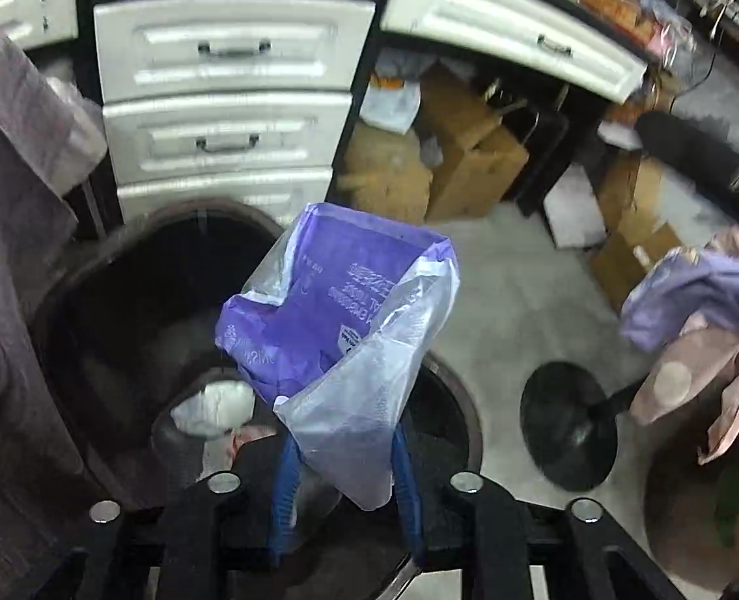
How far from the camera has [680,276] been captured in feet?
1.630

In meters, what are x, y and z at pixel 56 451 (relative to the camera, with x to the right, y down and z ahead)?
(-0.138, 0.067, 0.127)

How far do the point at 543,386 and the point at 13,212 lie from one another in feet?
3.401

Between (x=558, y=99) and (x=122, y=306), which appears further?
(x=558, y=99)

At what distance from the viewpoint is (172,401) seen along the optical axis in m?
0.464

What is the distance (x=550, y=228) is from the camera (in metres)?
1.319

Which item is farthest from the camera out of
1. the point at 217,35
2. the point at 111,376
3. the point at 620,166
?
the point at 620,166

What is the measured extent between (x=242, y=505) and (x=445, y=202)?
3.483ft

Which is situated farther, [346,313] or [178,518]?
[346,313]

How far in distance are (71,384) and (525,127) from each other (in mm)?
1180

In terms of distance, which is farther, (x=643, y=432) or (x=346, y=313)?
(x=643, y=432)

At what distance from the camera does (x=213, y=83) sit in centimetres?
53.2

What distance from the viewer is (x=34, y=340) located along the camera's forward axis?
0.182 metres

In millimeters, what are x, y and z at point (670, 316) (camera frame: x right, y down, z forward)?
(506, 25, 531)

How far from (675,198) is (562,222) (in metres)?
0.531

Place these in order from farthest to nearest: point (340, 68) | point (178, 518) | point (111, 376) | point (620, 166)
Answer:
point (620, 166)
point (340, 68)
point (111, 376)
point (178, 518)

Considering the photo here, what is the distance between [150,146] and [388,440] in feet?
2.188

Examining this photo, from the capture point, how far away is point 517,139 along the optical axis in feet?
3.434

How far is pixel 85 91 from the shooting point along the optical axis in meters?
0.442

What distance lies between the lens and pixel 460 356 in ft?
2.999

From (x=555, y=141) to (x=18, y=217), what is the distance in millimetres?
1263

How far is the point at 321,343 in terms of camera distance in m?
0.119

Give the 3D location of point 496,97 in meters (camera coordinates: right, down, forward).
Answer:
(0.389, -0.609, 1.052)
